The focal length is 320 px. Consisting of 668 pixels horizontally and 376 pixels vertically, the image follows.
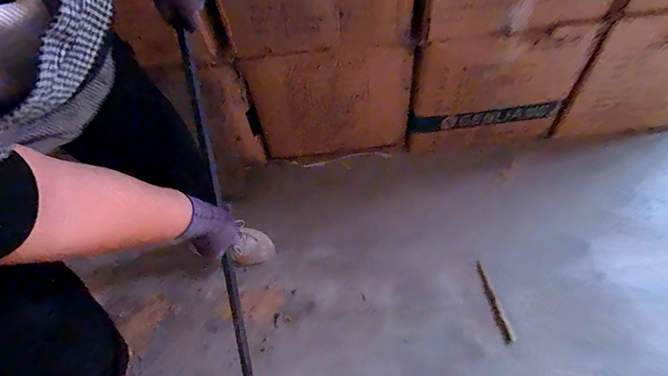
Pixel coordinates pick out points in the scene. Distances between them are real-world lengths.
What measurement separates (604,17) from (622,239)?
24.60 inches

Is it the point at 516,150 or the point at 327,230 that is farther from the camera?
the point at 516,150

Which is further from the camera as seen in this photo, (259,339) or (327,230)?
(327,230)

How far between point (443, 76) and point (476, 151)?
355 millimetres

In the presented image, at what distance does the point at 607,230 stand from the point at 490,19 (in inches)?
28.01

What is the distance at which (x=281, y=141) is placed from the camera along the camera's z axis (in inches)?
44.67

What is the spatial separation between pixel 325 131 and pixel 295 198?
27.3cm

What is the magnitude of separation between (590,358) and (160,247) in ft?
3.885

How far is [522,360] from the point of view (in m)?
0.720

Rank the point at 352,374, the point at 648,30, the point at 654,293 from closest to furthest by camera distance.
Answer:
the point at 352,374 → the point at 654,293 → the point at 648,30

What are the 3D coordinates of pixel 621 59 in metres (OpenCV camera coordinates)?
(0.914, -0.410, 1.008)

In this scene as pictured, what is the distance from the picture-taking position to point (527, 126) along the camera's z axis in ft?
3.736

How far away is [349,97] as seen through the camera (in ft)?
3.533

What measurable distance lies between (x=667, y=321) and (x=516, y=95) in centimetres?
73.0

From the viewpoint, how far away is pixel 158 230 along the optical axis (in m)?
0.405

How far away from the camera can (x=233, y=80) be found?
97.4 cm

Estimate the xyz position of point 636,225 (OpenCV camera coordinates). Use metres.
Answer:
(0.907, 0.113, 0.948)

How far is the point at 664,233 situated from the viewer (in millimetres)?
921

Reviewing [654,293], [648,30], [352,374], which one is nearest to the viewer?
[352,374]

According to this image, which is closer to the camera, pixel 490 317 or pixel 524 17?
pixel 490 317

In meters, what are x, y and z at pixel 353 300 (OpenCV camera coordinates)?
(0.053, 0.309, 0.869)

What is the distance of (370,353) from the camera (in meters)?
0.778

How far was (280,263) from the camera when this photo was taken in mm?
937
